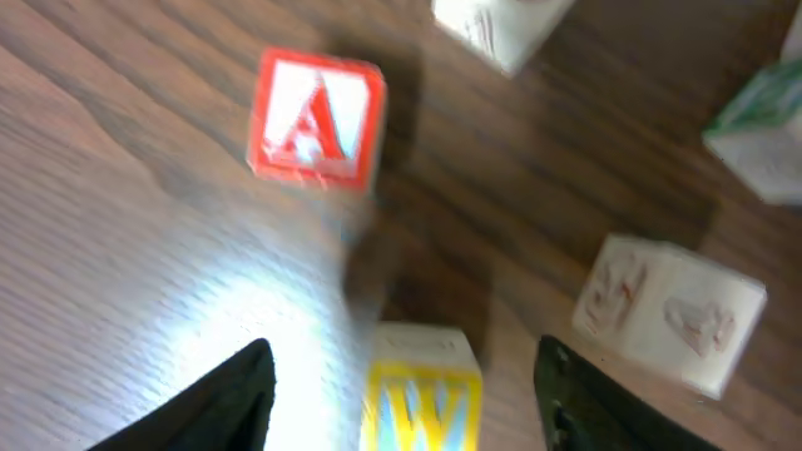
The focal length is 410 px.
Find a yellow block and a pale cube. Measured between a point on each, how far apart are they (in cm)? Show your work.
Yellow block: at (424, 395), depth: about 10.4 cm
Pale cube: at (669, 312), depth: about 10.3 cm
Difference across the image: about 6.6 cm
Depth difference = 10.4 - 10.3 = 0.1 cm
Total distance = sqrt(difference across the image^2 + depth difference^2) = sqrt(6.6^2 + 0.1^2) = 6.6 cm
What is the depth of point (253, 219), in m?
0.131
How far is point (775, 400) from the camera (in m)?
0.135
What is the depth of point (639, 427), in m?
0.058
